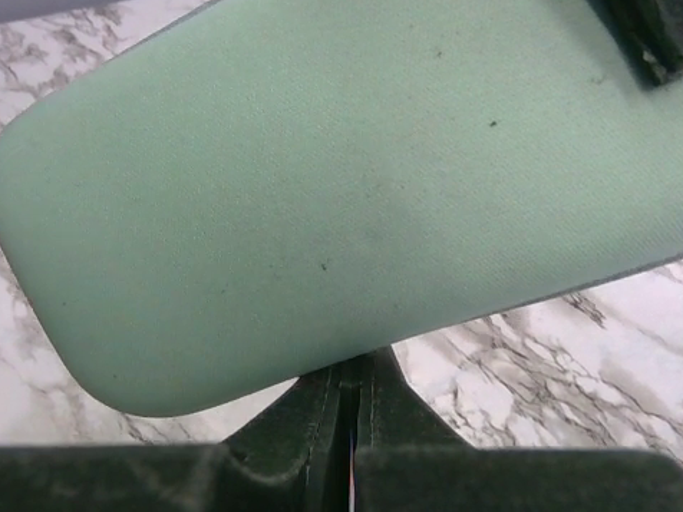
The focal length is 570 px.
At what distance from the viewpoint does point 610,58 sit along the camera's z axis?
3.30 inches

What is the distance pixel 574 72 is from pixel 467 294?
0.039 meters

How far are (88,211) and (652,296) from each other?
1.455ft

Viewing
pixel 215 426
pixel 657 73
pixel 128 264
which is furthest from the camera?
pixel 215 426

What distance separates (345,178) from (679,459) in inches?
14.37

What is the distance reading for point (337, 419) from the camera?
91 millimetres

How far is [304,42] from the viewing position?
0.092 m

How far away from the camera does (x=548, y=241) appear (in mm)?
90

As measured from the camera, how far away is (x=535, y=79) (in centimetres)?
8.6

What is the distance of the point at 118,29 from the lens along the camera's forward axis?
57.1 centimetres

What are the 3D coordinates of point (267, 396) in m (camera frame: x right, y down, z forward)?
(-0.045, 0.087, 0.348)

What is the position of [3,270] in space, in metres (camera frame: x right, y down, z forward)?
(-0.222, 0.010, 0.385)

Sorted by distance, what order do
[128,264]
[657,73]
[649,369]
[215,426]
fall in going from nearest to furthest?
[657,73], [128,264], [215,426], [649,369]

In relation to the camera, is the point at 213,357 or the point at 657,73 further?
the point at 213,357

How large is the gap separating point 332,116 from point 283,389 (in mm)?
280

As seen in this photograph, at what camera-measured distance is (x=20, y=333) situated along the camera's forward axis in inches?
14.03

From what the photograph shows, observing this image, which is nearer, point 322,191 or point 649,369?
point 322,191

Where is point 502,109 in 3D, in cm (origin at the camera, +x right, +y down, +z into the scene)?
(2.5, -2.3, 8.7)

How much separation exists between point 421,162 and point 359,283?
2.2 cm

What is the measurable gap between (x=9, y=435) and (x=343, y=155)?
31.2 centimetres

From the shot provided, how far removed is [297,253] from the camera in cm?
9.6

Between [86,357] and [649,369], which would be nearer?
[86,357]

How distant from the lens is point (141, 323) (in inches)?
4.05
